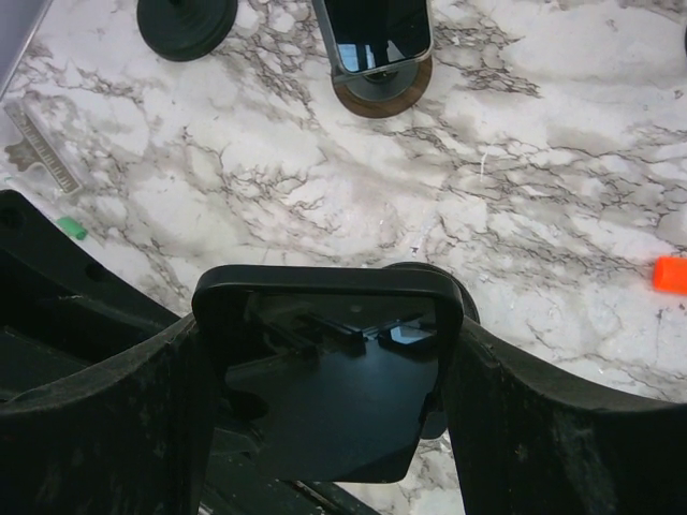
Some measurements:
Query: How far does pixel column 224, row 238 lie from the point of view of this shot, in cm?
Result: The depth is 40.7 cm.
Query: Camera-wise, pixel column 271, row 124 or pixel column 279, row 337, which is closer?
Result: Pixel column 279, row 337, it seems.
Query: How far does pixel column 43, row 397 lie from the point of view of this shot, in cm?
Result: Pixel column 43, row 397 sits about 7.0 cm away.
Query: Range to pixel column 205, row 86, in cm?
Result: It's 43.1 cm away.
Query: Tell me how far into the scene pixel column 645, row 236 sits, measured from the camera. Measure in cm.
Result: I'd estimate 32.8 cm.
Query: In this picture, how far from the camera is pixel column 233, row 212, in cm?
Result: Depth: 40.8 cm.
